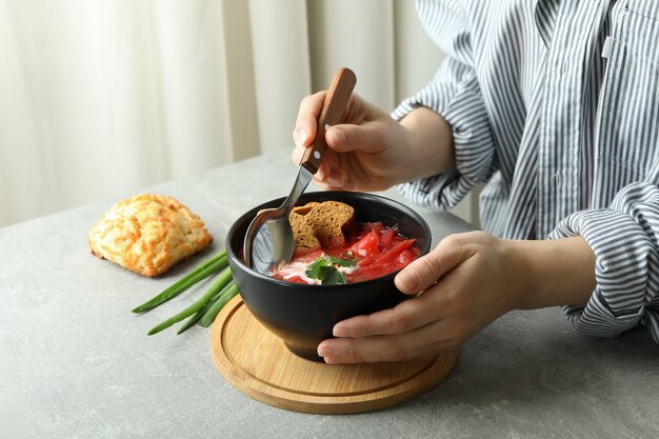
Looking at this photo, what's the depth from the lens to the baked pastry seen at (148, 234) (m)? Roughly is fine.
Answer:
1.08
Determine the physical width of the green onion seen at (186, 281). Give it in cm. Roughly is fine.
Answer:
1
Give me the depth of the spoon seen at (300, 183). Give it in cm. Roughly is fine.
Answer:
98
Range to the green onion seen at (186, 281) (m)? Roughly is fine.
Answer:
1.04
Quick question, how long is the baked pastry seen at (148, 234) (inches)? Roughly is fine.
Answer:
4
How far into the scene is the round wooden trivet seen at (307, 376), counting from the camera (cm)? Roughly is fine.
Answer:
91
